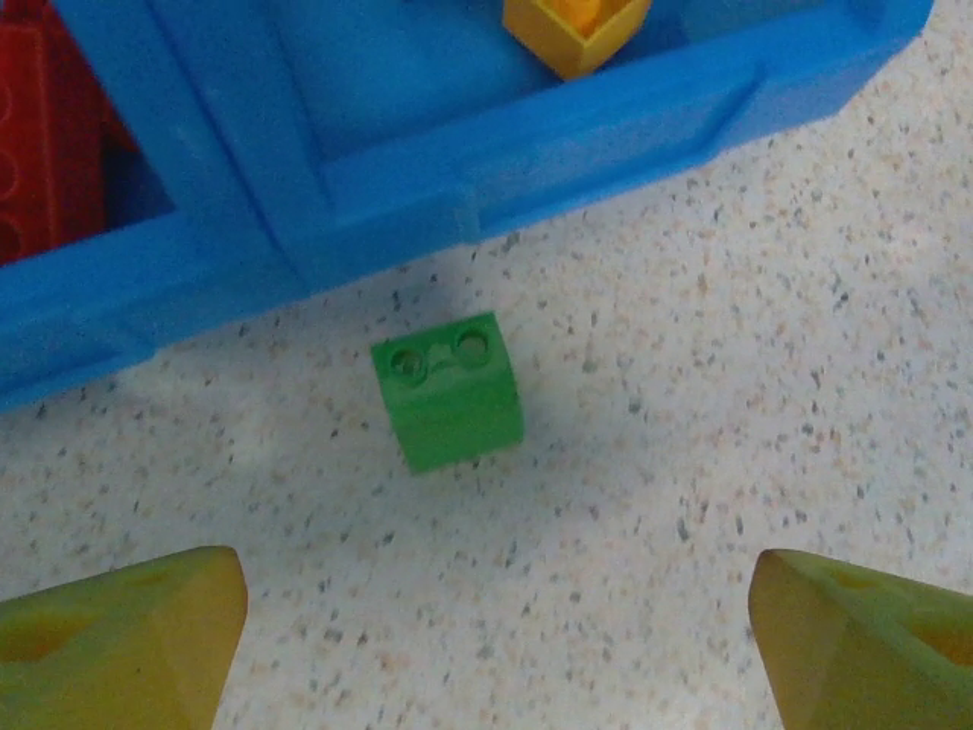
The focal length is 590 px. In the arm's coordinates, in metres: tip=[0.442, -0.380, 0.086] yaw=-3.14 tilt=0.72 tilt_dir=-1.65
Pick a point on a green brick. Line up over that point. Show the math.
Green brick: at (447, 384)
Spot straight below the gripper: (477, 552)
Gap right in the image ≈ -0.009 m
Gap up in the image ≈ 0.040 m
Image right, in the arm's axes = (cos(yaw), sin(yaw)) = (cos(-3.14), sin(-3.14)) = (-1.000, -0.002)
Image up, in the arm's axes = (-sin(yaw), cos(yaw)) = (0.002, -1.000)
Move = gap right * image right + gap up * image up = -0.009 * (-1.000, -0.002) + 0.040 * (0.002, -1.000) = (0.009, -0.040) m
Target = tip + move = (0.442, -0.380) + (0.009, -0.040) = (0.451, -0.420) m
Distance to move = sqrt(0.009^2 + (-0.040)^2) = 0.041 m
Lined up before the move (within 0.02 m)? 0.041 >= 0.02, so no
